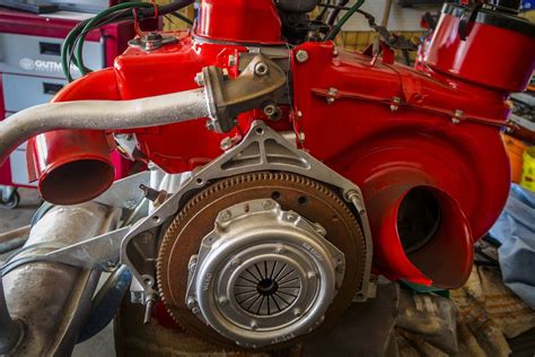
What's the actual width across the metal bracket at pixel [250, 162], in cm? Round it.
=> About 29 centimeters, judging by the image.
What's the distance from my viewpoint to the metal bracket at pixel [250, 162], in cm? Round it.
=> It's 95 centimeters away.
